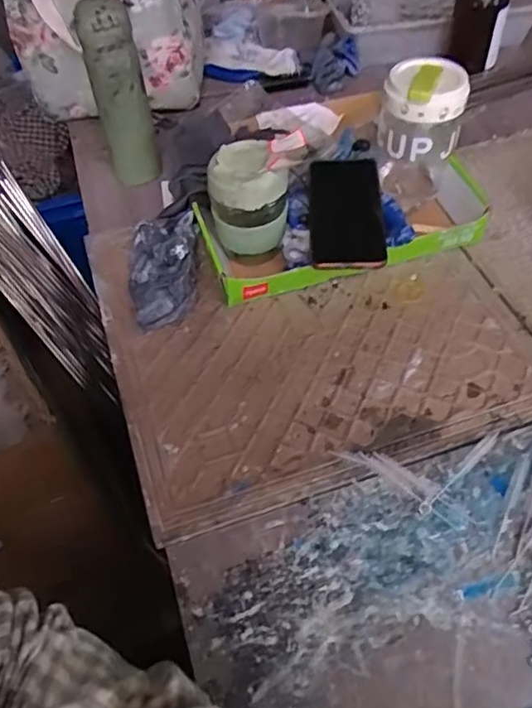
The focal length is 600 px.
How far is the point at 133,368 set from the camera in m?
0.593

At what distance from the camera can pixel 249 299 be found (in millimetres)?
626

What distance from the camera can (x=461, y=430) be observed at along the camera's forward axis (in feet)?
1.753

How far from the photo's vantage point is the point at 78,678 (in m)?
0.323

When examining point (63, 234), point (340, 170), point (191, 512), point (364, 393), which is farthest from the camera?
point (63, 234)

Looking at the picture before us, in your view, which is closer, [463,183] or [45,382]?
[463,183]

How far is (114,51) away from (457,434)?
1.729 ft

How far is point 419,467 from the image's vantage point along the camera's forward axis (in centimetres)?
51.5

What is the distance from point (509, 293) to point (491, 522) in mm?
254

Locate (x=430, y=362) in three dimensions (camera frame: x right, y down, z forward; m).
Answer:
(0.157, 0.008, 0.578)

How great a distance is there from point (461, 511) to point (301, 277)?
0.885ft

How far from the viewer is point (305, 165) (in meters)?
0.677

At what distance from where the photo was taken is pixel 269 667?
42.8 cm

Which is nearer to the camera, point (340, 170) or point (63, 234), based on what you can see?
point (340, 170)

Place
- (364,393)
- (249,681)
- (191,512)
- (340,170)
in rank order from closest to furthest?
(249,681), (191,512), (364,393), (340,170)

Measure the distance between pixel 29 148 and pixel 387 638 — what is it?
1022 millimetres

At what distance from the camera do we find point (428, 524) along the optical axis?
48.5 centimetres

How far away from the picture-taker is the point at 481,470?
508mm

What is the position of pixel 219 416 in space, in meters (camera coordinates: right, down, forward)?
(-0.043, 0.058, 0.549)

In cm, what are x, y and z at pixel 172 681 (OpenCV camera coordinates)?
(-4.9, 17.2, 31.6)

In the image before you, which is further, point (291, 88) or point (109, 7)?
point (291, 88)

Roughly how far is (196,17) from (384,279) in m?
0.503

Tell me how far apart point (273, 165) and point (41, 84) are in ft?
1.570
